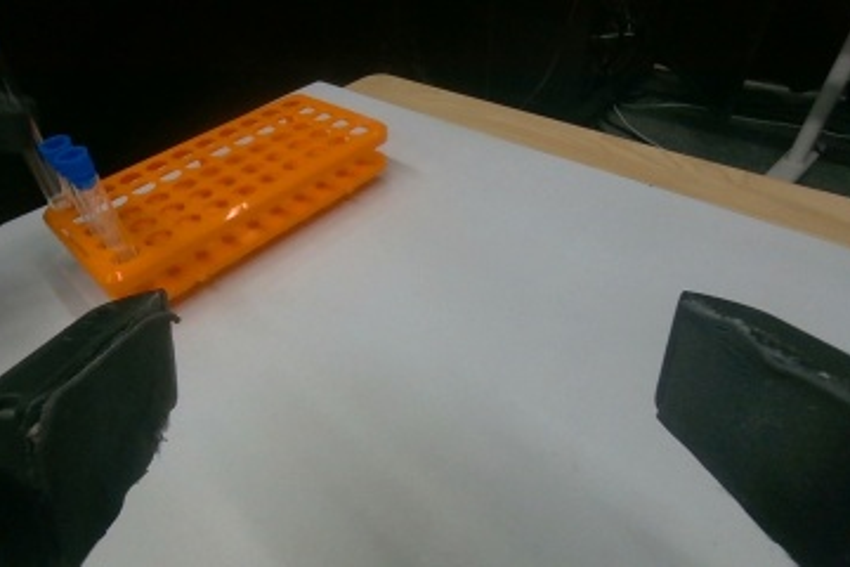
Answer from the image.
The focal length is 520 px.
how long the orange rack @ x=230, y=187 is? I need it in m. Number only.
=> 0.239
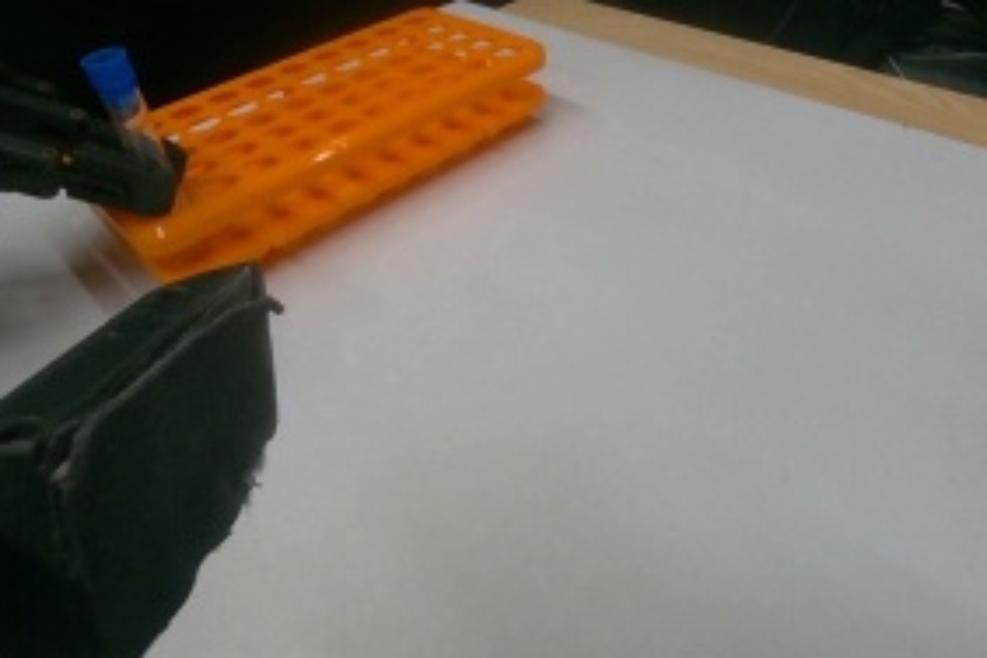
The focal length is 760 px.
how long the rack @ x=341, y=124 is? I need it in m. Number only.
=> 0.240
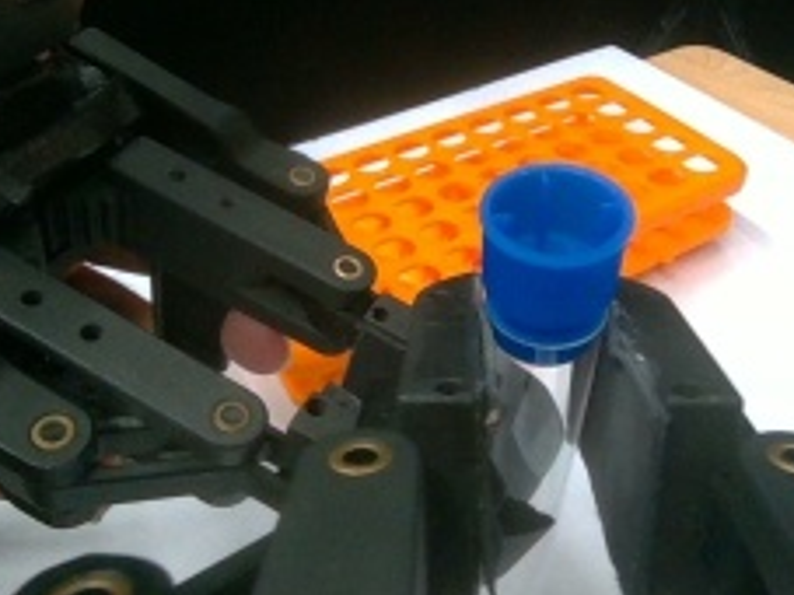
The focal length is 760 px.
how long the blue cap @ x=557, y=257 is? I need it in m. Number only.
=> 0.021
